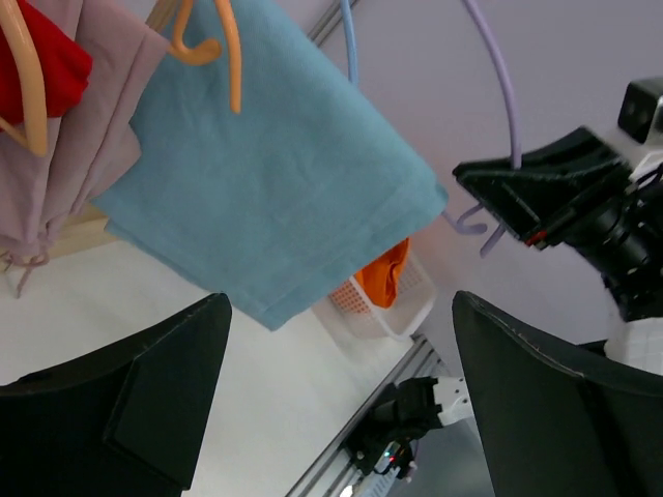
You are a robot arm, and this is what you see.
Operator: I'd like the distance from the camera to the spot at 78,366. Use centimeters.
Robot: 8.2 centimeters
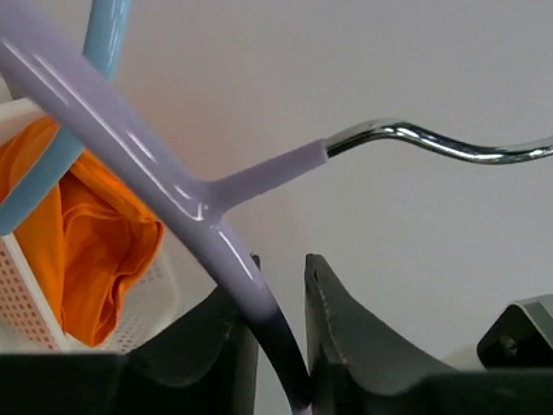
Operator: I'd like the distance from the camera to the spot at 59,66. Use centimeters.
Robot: 6.8 centimeters
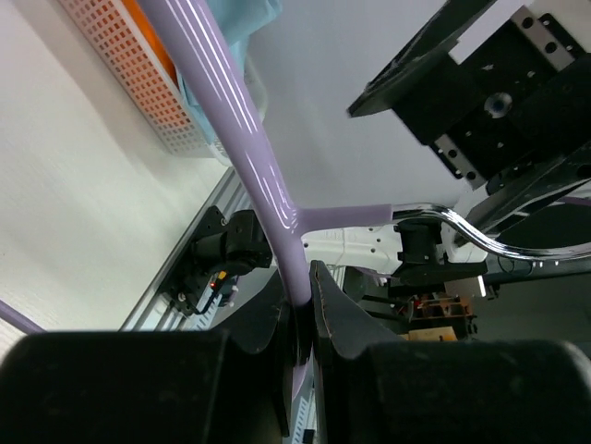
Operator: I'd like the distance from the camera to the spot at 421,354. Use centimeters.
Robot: 3.3 centimeters
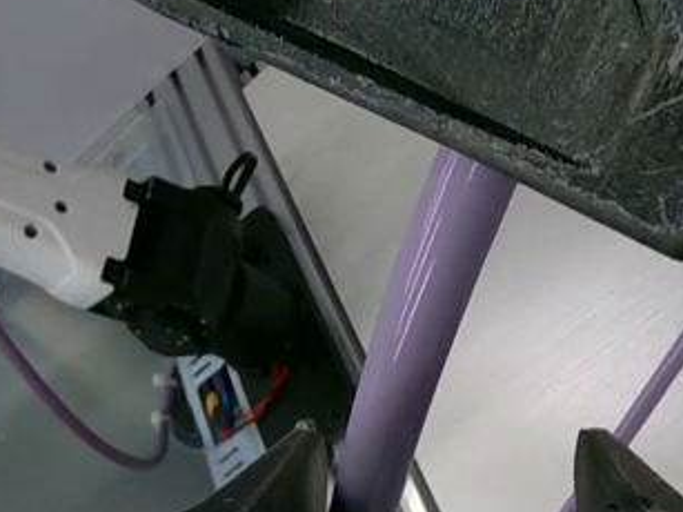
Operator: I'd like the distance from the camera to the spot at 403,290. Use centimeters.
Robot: 11.4 centimeters
